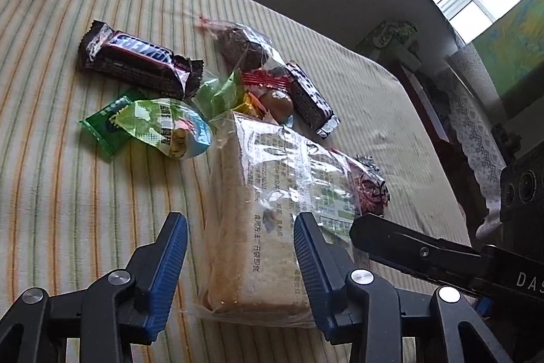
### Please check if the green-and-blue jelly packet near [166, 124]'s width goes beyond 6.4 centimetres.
No.

